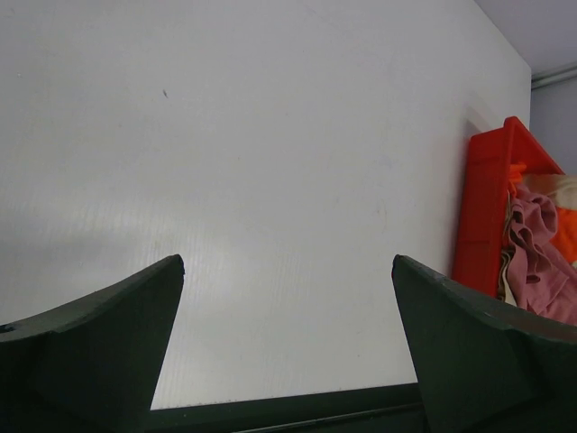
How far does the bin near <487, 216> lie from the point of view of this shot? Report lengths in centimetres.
57.5 centimetres.
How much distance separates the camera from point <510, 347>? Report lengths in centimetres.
7.0 centimetres.
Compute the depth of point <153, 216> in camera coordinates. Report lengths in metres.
0.306 metres.
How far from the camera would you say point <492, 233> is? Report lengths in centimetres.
55.6 centimetres.
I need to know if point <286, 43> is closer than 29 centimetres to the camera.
No.
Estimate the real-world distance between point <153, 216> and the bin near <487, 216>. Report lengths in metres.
0.515 metres.
